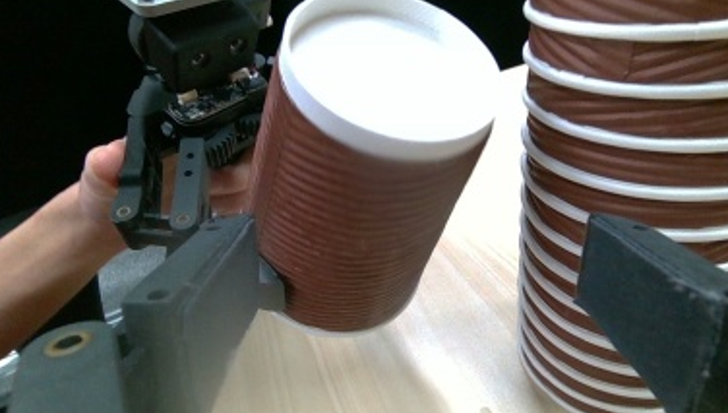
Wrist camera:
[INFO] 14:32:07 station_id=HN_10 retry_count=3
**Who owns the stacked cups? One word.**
Unknown

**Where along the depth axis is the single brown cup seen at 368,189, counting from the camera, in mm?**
The camera is 112 millimeters from the single brown cup seen at 368,189.

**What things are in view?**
A ridged brown cup, a stack of similar cups, black gripper parts, a person's hand and forearm, and a light wooden table.

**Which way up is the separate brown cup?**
Upside down and tilted

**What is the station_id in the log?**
The station_id in the log is HN_10.

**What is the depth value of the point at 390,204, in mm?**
About 117 millimeters from the camera.

